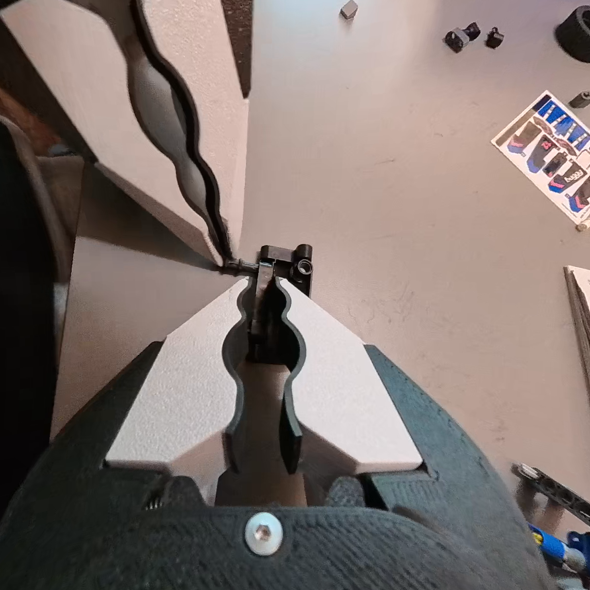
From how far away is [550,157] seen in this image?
9.63 inches

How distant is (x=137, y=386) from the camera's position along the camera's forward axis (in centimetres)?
7.5

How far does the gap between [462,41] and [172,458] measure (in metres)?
0.32

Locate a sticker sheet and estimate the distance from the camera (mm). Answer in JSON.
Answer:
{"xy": [559, 157], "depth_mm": 247}

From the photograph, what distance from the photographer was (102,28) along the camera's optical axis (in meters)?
0.09

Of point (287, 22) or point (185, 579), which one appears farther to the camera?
point (287, 22)

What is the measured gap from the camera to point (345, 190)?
7.42 inches

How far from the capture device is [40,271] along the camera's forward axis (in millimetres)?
134

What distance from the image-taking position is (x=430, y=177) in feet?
0.69

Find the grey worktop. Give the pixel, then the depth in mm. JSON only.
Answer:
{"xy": [398, 258], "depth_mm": 183}

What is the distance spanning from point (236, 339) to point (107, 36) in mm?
99

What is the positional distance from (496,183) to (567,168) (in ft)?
0.21

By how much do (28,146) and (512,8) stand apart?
377 millimetres

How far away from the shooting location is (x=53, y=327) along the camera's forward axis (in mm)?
129

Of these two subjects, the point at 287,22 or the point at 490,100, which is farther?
the point at 490,100

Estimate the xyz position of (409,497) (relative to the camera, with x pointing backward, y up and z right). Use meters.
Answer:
(-0.059, -0.037, 0.020)

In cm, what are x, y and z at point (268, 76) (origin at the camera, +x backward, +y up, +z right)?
(-20.0, 13.2, -1.8)

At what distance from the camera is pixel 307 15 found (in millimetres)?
226
